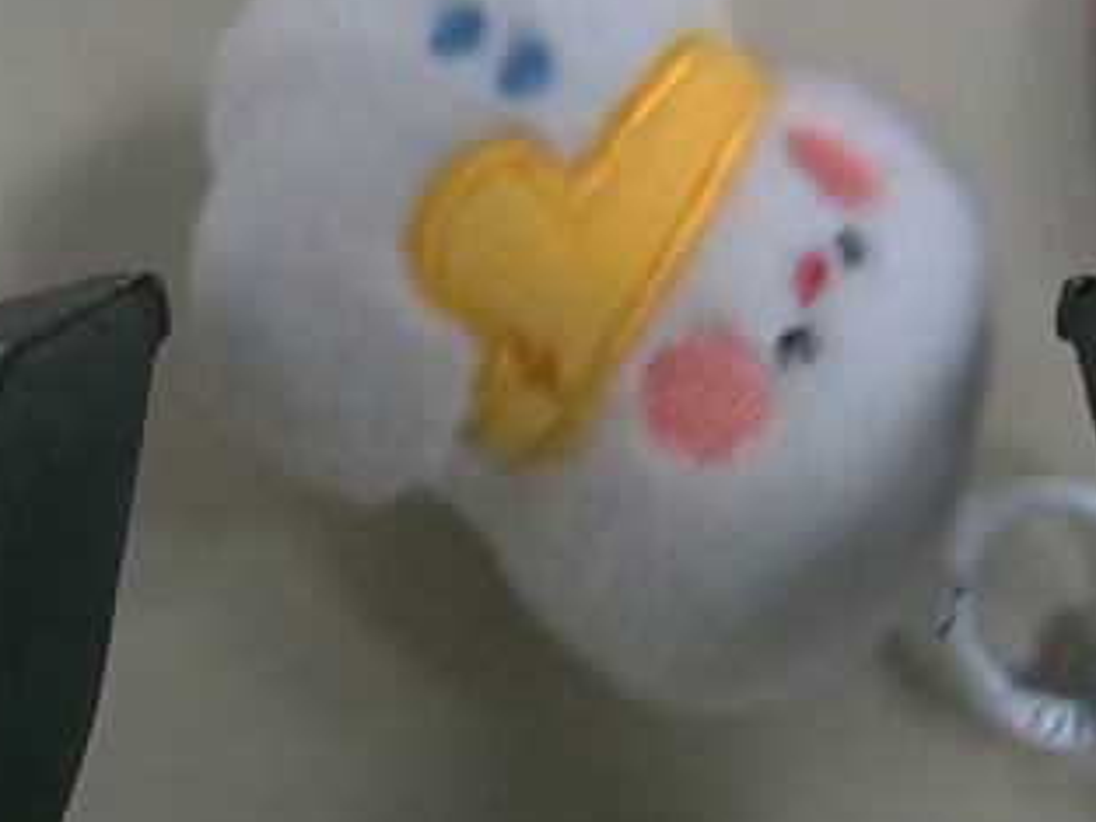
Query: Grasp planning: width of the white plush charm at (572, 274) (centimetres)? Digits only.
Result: 4.3
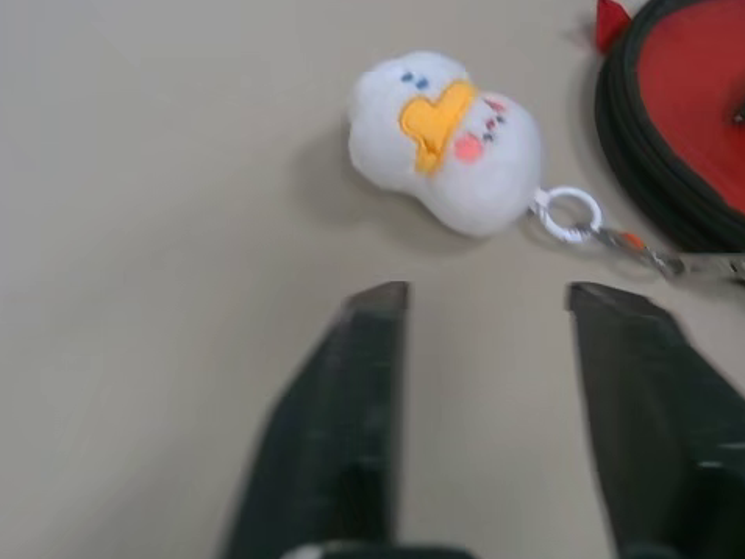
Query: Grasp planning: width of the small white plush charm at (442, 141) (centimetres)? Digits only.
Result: 4.0
